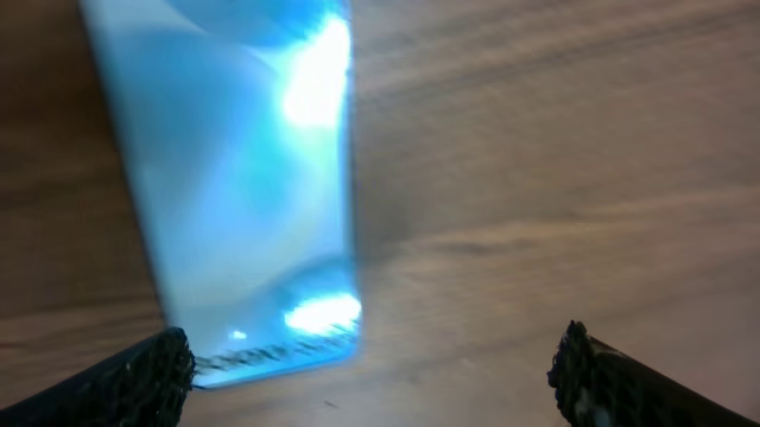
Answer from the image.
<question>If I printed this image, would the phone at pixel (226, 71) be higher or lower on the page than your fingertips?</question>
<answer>higher</answer>
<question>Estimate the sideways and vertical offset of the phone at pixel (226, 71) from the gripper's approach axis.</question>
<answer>48 mm to the left, then 59 mm up</answer>
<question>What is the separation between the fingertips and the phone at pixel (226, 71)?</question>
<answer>around 96 mm</answer>
